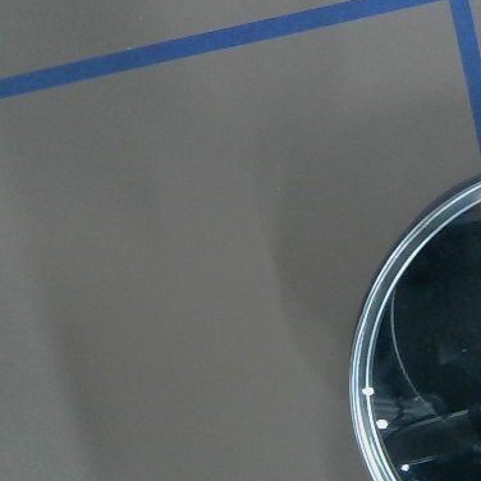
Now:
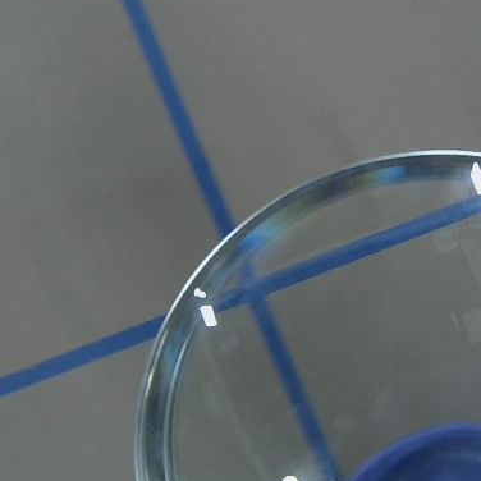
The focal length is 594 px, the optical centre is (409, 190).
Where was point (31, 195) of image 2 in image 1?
out of view
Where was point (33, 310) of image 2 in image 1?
out of view
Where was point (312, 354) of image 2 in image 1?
out of view
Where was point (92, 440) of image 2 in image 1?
out of view
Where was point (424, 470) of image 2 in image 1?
out of view
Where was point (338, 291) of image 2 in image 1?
out of view
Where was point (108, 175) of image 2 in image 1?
out of view
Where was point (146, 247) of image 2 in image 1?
out of view
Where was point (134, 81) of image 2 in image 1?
out of view
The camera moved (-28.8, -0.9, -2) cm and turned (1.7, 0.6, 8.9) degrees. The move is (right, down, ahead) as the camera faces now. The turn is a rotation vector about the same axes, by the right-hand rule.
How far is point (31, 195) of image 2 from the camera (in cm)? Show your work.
Match in image 1: out of view, so can't triangulate
Estimated depth ~ 32.9 cm
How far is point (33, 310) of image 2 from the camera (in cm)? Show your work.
Match in image 1: out of view, so can't triangulate
Estimated depth ~ 33.3 cm
